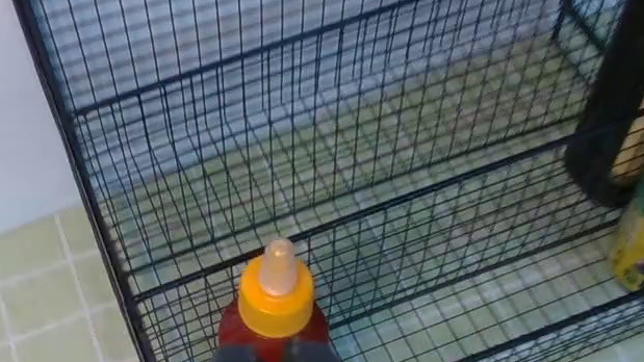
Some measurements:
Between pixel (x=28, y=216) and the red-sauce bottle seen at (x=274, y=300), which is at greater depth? pixel (x=28, y=216)
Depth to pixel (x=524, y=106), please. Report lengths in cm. approximately 66.0cm
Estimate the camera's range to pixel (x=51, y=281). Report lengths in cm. approximately 58.1cm
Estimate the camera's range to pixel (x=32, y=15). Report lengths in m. approximately 0.431m
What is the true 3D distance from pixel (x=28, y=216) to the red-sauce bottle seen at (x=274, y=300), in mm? approximately 263mm
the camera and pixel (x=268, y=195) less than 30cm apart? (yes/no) no
